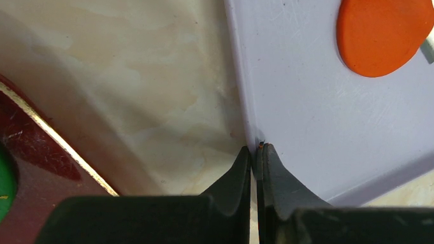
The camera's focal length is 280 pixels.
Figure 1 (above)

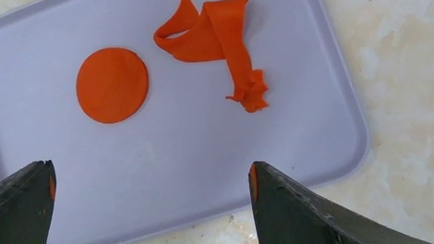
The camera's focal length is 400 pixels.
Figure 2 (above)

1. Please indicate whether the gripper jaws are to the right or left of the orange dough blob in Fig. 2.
right
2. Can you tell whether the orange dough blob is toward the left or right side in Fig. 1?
right
